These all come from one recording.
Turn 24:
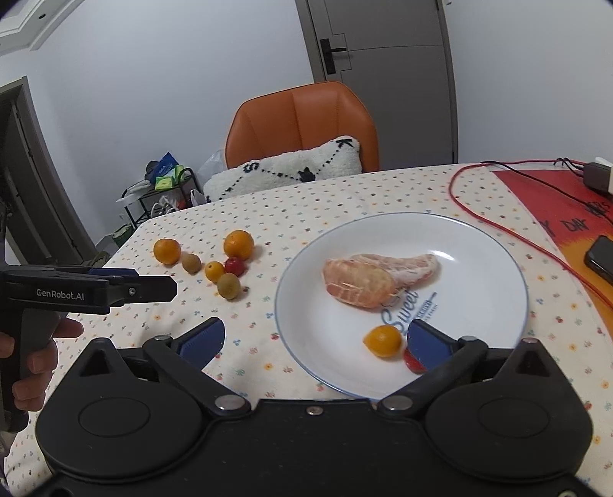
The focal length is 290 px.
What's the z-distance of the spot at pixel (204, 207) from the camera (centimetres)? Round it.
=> 54 centimetres.
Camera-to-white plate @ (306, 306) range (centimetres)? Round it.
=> 25 centimetres.
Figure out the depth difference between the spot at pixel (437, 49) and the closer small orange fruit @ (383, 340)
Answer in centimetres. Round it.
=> 115 centimetres.
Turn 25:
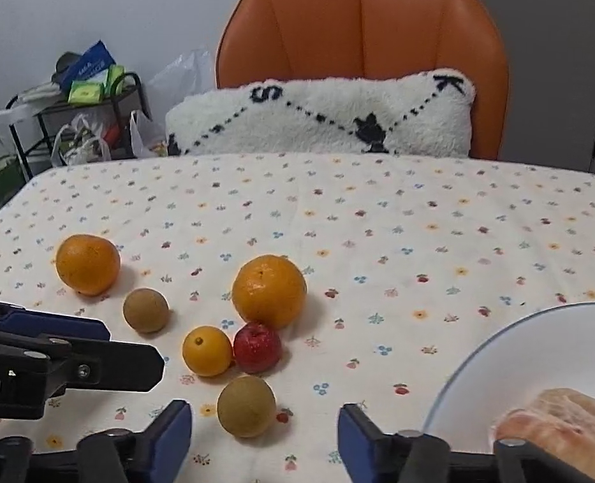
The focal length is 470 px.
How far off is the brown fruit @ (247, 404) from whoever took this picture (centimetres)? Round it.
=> 19 centimetres.
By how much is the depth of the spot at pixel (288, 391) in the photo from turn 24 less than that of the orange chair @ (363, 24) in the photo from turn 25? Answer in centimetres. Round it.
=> 57 centimetres.
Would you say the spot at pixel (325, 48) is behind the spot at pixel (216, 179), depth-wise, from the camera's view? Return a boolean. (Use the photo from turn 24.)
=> True
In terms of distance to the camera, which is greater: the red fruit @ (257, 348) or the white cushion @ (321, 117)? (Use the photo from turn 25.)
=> The white cushion.
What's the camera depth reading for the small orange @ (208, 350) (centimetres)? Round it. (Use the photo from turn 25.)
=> 22 centimetres.
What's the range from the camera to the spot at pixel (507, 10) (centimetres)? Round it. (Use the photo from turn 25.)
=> 144 centimetres.
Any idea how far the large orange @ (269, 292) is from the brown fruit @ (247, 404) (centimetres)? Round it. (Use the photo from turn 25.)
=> 7 centimetres.
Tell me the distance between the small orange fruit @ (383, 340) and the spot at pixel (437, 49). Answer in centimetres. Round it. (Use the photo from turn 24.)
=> 190 centimetres.
